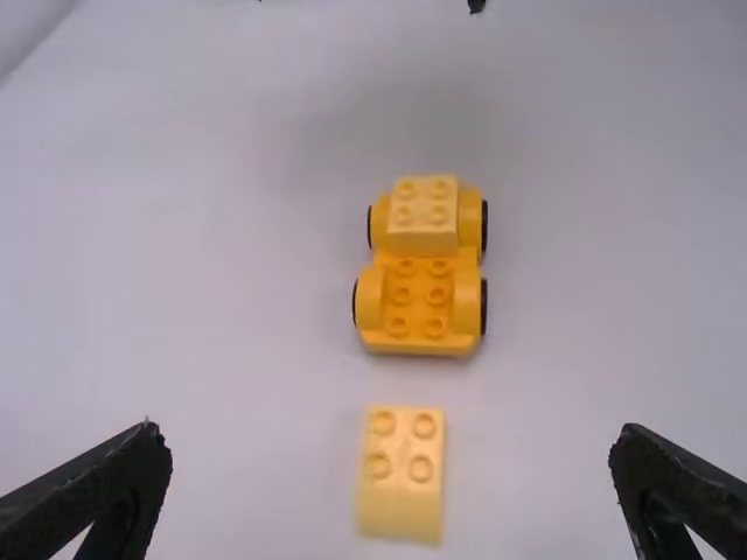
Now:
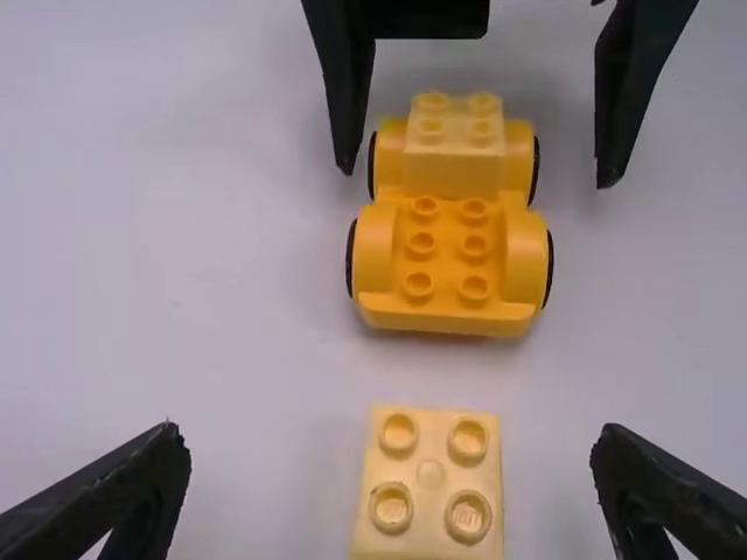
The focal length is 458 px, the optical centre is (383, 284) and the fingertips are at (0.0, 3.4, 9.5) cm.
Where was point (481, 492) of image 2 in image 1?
[429, 455]
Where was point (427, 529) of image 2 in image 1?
[397, 475]
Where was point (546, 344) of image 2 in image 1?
[490, 360]
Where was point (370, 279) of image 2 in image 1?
[367, 321]
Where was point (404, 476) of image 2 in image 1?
[385, 447]
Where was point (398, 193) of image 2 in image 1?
[388, 255]
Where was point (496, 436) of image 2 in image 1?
[441, 423]
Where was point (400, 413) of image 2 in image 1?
[384, 410]
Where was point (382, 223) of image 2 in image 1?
[374, 282]
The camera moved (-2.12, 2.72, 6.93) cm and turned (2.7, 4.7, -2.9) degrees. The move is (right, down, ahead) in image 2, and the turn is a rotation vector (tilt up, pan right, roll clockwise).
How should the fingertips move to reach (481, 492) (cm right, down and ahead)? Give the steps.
Same point in image 1: (429, 455)
Lens distortion: small
Without the rotation = (429, 455) rotated by (-2.7, -4.7, 2.9) degrees = (382, 480)
Shift in x = 382 − 481 = -99 px
Pixels from centre = 382 − 383 = -1 px
Depth = (focal length × move right − pixels from centre × move ahead) / shift = (458 × (-2.12) − (-1) × 6.93) / (-99) = (-970.96 − (-6.93)) / (-99) = -964.03 / (-99) = 9.7 cm
Right of the camera = (x − centre x) × depth / focal length = (481 − 383) × 9.7 / 458 = 2.1 cm
Down from the camera = (y − centre y) × depth / focal length = (492 − 284) × 9.7 / 458 = 4.4 cm
Offset = (right, down, depth) − fingertips = (2.1, 4.4, 9.7) − (0.0, 3.4, 9.5) = (2.1, 1.0, 0.2) cm
Between the fingers? maybe
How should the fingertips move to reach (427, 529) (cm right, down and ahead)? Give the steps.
Same point in image 1: (397, 475)
Lens distortion: small
Without the rotation = (397, 475) rotated by (-2.7, -4.7, 2.9) degrees = (349, 501)
Shift in x = 349 − 427 = -78 px
Pixels from centre = 349 − 383 = -34 px
Depth = (focal length × move right − pixels from centre × move ahead) / shift = (458 × (-2.12) − (-34) × 6.93) / (-78) = (-970.96 − (-235.62)) / (-78) = -735.34 / (-78) = 9.4 cm
Right of the camera = (x − centre x) × depth / focal length = (427 − 383) × 9.4 / 458 = 0.9 cm
Down from the camera = (y − centre y) × depth / focal length = (529 − 284) × 9.4 / 458 = 5.0 cm
Offset = (right, down, depth) − fingertips = (0.9, 5.0, 9.4) − (0.0, 3.4, 9.5) = (0.9, 1.6, -0.1) cm
Between the fingers? maybe
